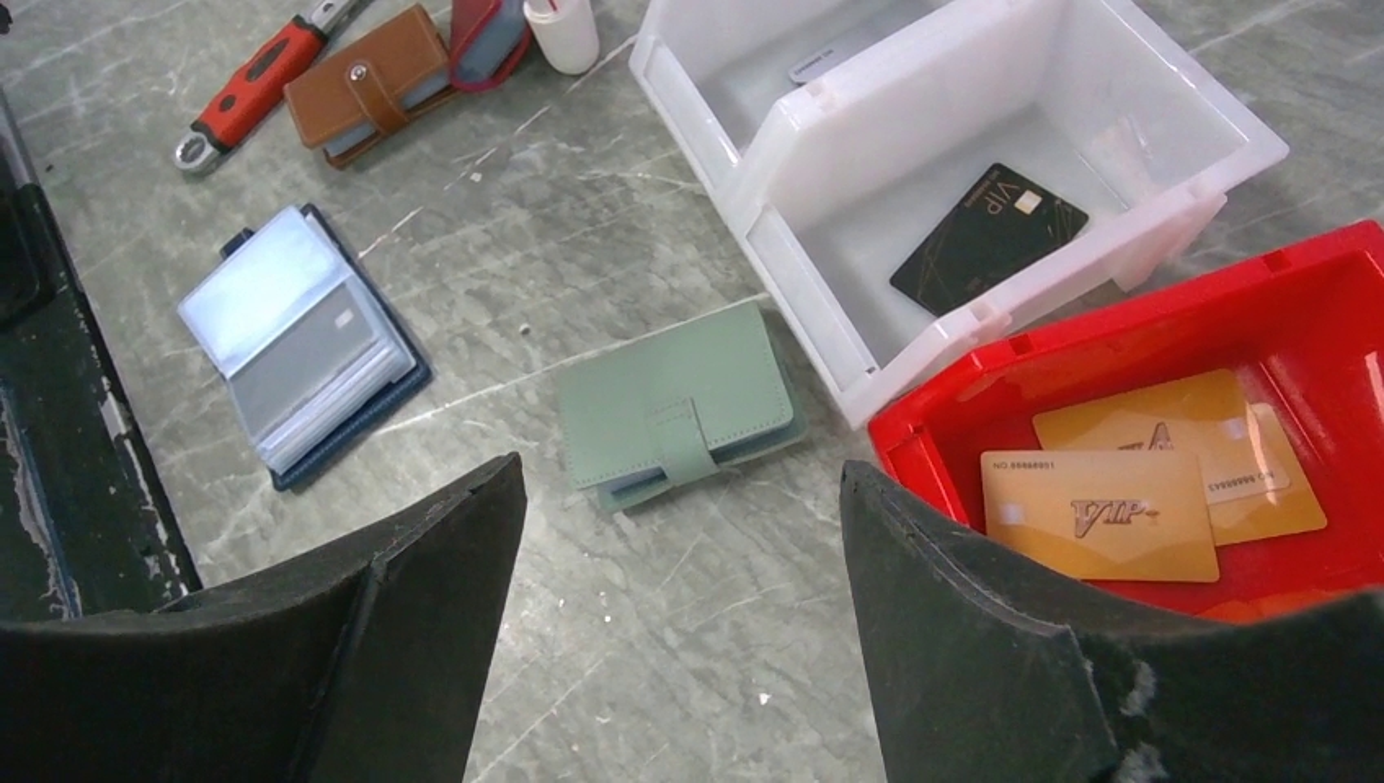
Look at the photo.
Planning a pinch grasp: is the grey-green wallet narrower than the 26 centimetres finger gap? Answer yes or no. Yes
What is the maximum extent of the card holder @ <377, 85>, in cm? 10.4
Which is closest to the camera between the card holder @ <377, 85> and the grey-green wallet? grey-green wallet
